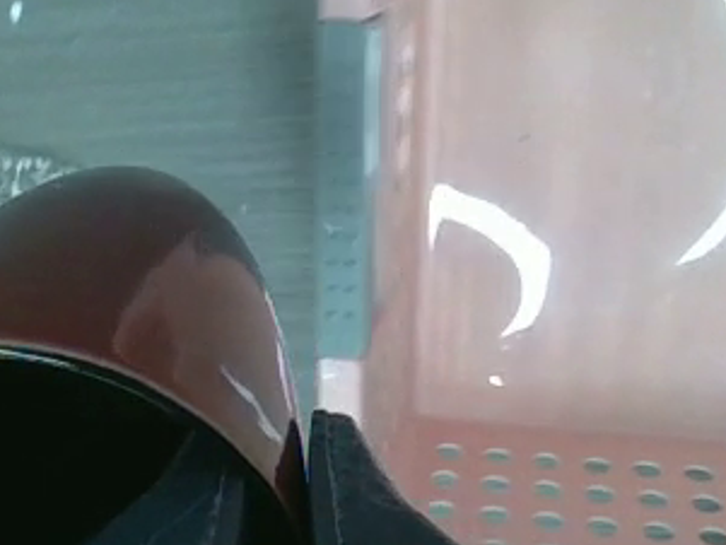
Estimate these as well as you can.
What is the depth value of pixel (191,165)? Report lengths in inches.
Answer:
13.0 inches
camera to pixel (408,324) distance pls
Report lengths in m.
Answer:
0.321 metres
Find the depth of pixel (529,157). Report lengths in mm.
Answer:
311 millimetres
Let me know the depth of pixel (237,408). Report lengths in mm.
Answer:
114 millimetres
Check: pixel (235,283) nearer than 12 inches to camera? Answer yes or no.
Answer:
yes
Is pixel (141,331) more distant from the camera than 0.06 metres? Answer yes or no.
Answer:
yes
